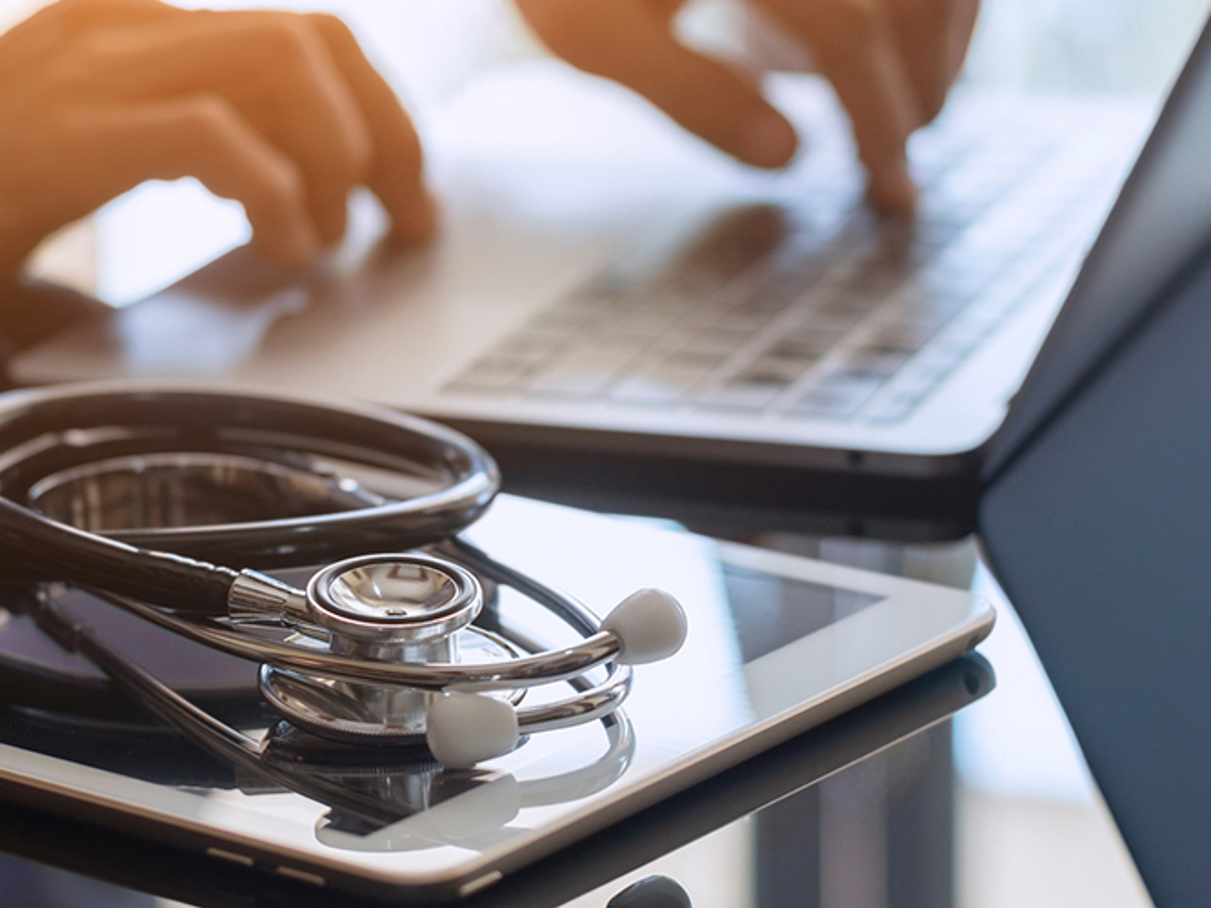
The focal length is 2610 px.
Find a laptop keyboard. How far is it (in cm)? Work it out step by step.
Location: (819, 292)
Endpoints: (446, 390), (1108, 199)
Size in the image = √((1108 - 446)² + (390 - 199)²) = 689 px
Real size ≈ 18.4 cm
Distance = focal length · real size / size in the image = 2610 · 18.4 / 689 = 69.7 cm
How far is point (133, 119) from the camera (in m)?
0.747
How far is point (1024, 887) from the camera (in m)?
0.387
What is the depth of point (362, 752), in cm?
40.0
